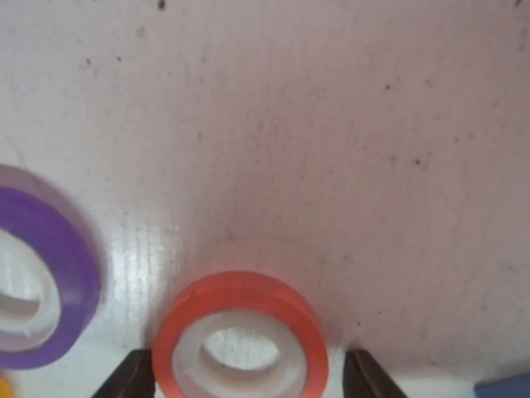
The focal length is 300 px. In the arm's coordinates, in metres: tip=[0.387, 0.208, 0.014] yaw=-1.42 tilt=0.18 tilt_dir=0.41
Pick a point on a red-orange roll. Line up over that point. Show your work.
Red-orange roll: at (239, 291)
Going straight down, the gripper lands at: (260, 363)
Error right in the picture ~ -0.006 m
Error up in the picture ~ 0.028 m
Picture right, in the arm's axes = (cos(yaw), sin(yaw)) = (cos(-1.42), sin(-1.42)) = (0.150, -0.989)
Picture up, in the arm's axes = (-sin(yaw), cos(yaw)) = (0.989, 0.150)
Move = error right * picture right + error up * picture up = -0.006 * (0.150, -0.989) + 0.028 * (0.989, 0.150) = (0.027, 0.010) m
Target = tip + move = (0.387, 0.208) + (0.027, 0.010) = (0.414, 0.218) m
Distance to move = sqrt(0.027**2 + 0.010**2) = 0.029 m
Lined up before the move (within 0.02 m)? 0.029 >= 0.02, so no
